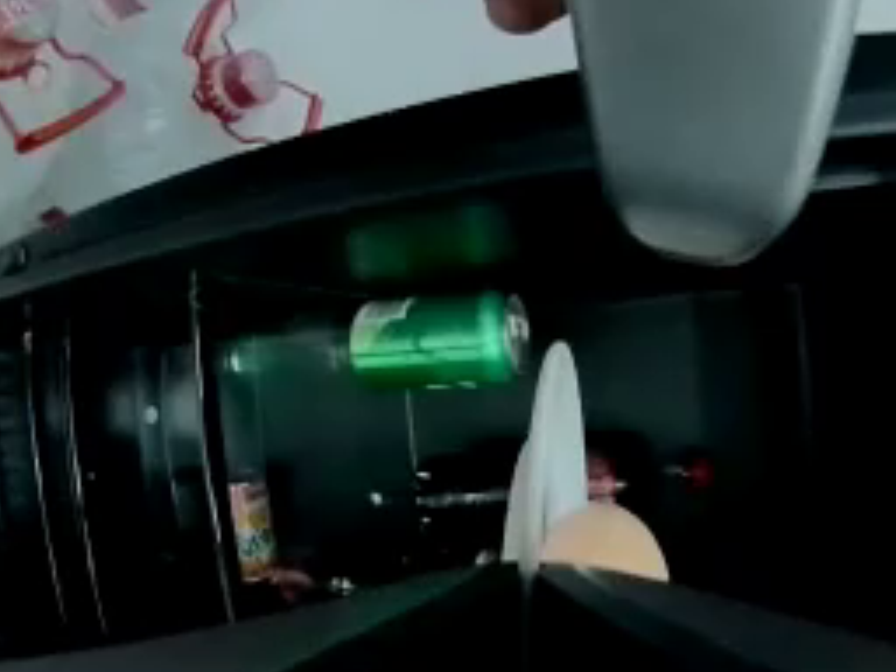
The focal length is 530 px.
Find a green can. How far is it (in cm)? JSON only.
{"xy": [404, 344], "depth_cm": 34.3}
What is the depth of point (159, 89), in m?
0.587
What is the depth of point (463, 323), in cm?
33.4
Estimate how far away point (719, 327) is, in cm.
44.7
